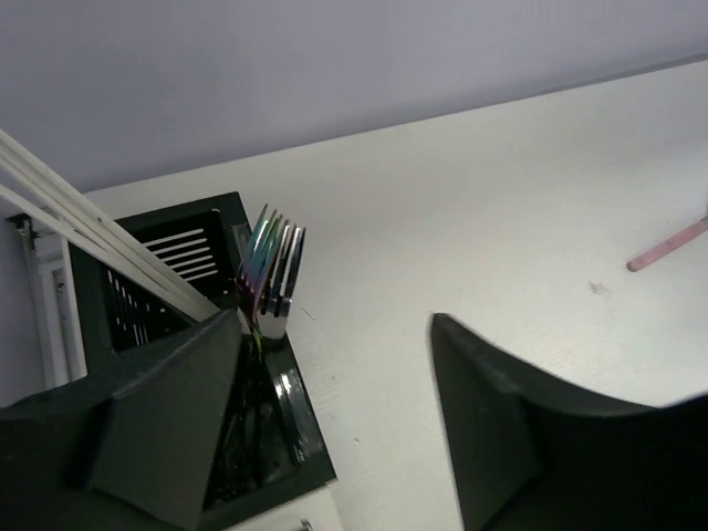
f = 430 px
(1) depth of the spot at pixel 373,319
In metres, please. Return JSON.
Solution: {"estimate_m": 0.398}
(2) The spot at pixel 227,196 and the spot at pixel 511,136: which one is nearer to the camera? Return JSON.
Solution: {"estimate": "spot at pixel 227,196"}
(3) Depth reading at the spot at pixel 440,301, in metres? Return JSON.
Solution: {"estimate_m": 0.413}
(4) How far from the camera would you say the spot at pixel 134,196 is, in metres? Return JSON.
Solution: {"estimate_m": 0.425}
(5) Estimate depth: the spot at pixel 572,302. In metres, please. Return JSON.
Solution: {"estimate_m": 0.428}
